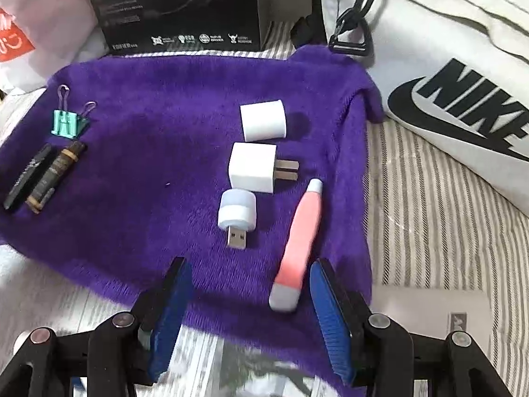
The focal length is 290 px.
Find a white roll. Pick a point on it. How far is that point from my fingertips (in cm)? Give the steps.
Where the fingertips would meet: at (253, 270), depth ~ 12.9 cm
White roll: at (264, 120), depth ~ 20.4 cm
Forward = object depth - fingertip depth = 20.4 - 12.9 = 7.5 cm
Right of the fingertips ~ 0.9 cm
Down from the fingertips ~ -8.7 cm
Distance = sqrt(forward**2 + right**2 + down**2) = sqrt(7.5**2 + 0.9**2 + (-8.7)**2) = 11.5 cm
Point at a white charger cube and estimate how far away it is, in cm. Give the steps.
Location: (251, 160)
Edge pixels: (228, 165), (274, 169)
Size in pixels = sqrt((274 - 228)**2 + (169 - 165)**2) = 46 px
Physical size ~ 2.9 cm
Depth = focal length * physical size / size in pixels = 290 * 2.9 / 46 = 18.3 cm
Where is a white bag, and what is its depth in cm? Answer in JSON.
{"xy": [34, 12], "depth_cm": 21.4}
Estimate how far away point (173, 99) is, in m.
0.26
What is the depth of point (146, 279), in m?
0.17
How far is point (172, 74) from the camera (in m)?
0.26
